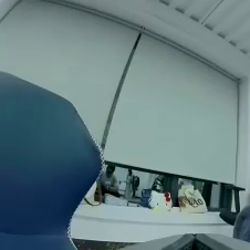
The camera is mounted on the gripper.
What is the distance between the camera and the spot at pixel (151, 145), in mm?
1827 mm.
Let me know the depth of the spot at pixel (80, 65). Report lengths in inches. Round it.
79 in.
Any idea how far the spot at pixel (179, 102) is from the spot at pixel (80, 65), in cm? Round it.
124 cm.
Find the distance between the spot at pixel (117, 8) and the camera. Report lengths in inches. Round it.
84 in.
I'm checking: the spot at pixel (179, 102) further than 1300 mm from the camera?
Yes.
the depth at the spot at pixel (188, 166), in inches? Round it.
71 in.
